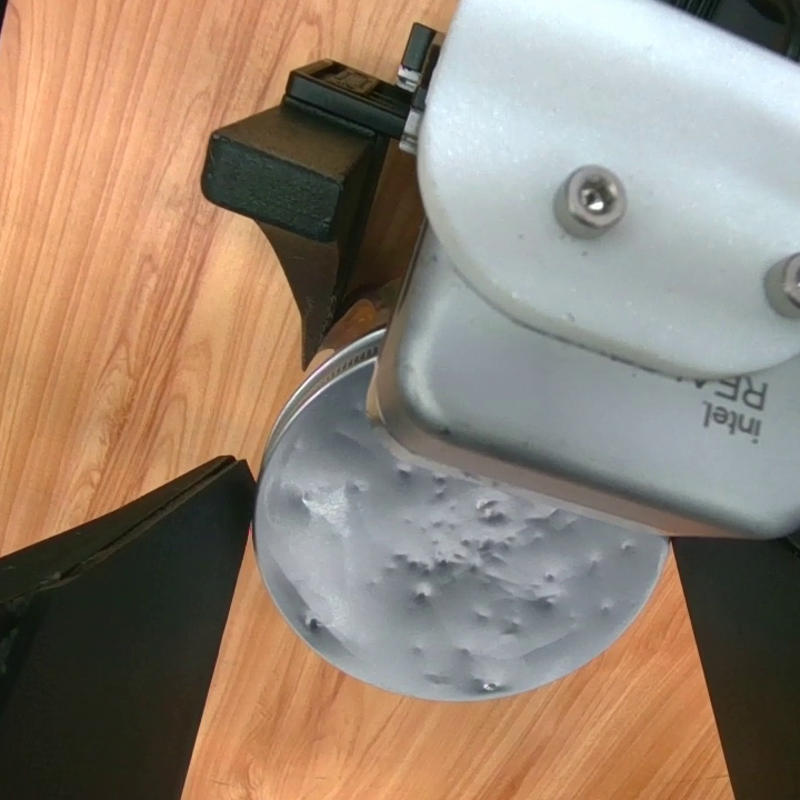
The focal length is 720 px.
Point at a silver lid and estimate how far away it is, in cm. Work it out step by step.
Location: (455, 590)
Edge pixels: (271, 435), (583, 662)
Apparent size = √((583 − 271)² + (662 − 435)²) = 386 px
True size ≈ 8.1 cm
Distance = focal length × true size ÷ apparent size = 720 × 8.1 ÷ 386 = 15.1 cm
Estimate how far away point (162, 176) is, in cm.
20.8
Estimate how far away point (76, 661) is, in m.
0.09
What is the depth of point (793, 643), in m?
0.09
